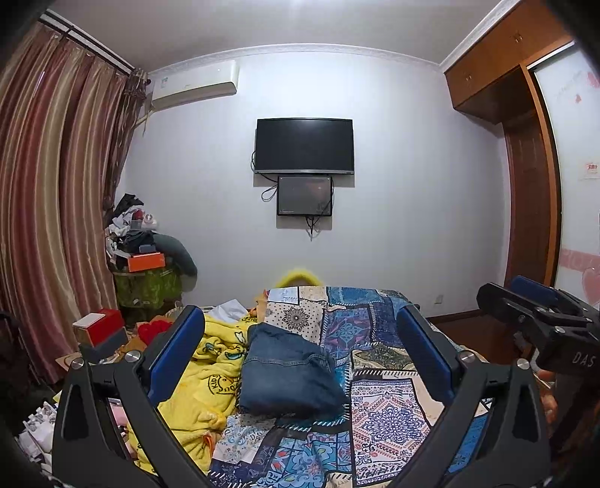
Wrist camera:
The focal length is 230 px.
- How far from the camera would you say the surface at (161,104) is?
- 155 cm.
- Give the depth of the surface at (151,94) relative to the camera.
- 156 cm.
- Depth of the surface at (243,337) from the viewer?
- 67 cm.
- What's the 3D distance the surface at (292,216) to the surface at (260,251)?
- 36 cm.
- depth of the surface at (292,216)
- 165 cm.
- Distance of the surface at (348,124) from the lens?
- 155 cm.
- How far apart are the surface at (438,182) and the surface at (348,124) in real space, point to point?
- 89 cm.
